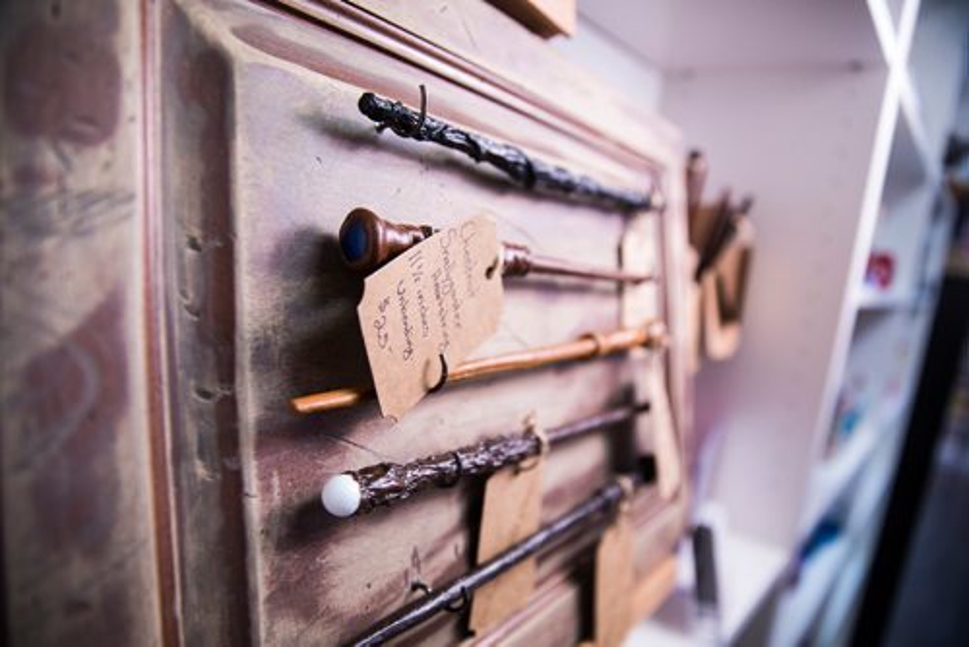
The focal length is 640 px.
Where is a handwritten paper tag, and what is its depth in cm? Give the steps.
Location: (431, 310)
Endpoints: (376, 396), (487, 219)
Apparent span = sqrt((487 - 376)^2 + (396 - 219)^2) = 209 px
Actual span: about 10.1 cm
Depth = focal length * actual span / apparent span = 640 * 10.1 / 209 = 30.9 cm
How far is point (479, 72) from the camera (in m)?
0.363
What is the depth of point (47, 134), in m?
0.226
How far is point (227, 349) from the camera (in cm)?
27.1
